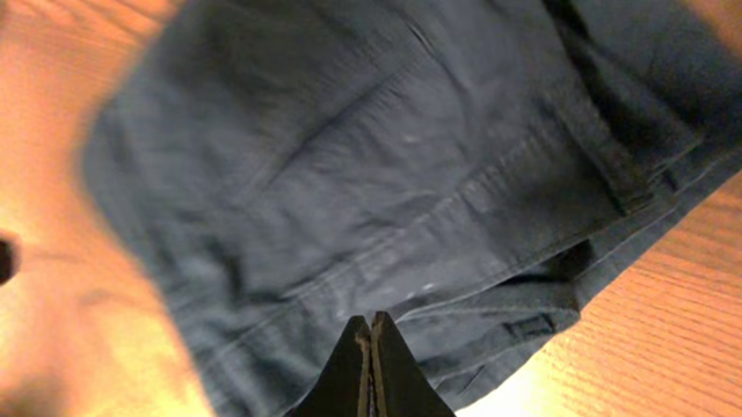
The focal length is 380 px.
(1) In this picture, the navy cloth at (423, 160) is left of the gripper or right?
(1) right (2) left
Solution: (1) right
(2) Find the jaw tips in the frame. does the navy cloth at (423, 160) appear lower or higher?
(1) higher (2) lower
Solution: (1) higher
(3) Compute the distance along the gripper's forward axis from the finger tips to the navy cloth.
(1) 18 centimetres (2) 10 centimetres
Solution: (2) 10 centimetres
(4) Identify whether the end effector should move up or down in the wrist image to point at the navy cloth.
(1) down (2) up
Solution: (2) up
